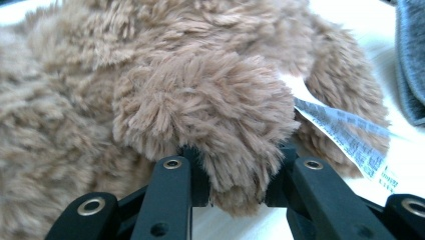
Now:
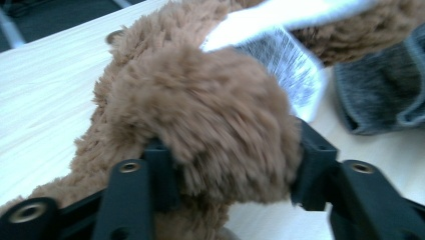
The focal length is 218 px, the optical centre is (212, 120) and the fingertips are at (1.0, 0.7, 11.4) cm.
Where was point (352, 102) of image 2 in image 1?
[420, 83]
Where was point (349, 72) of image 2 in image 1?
[420, 47]
